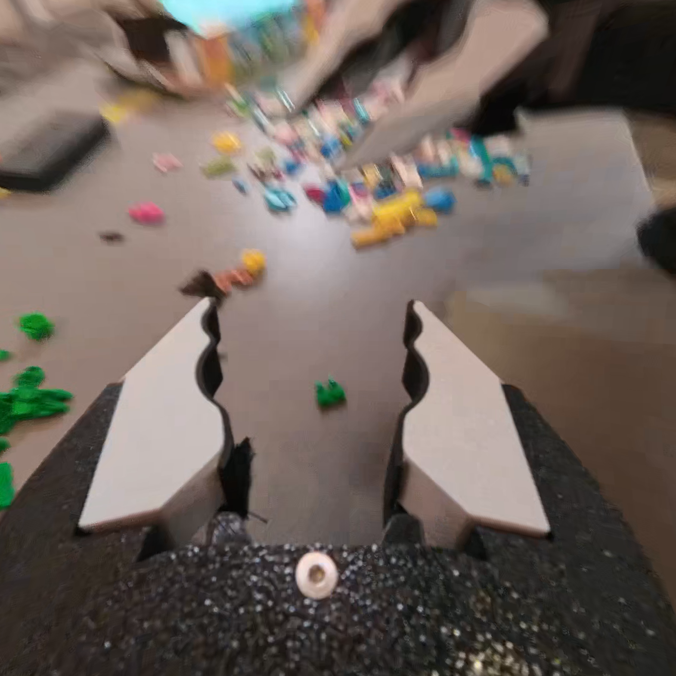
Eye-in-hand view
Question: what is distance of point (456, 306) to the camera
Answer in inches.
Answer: 10 inches

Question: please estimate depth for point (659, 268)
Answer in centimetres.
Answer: 28 centimetres

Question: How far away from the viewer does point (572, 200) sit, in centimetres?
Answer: 33 centimetres

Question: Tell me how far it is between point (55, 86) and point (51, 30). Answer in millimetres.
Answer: 4002 millimetres

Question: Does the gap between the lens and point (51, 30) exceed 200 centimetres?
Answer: Yes

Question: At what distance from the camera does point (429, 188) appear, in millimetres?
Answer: 334 millimetres

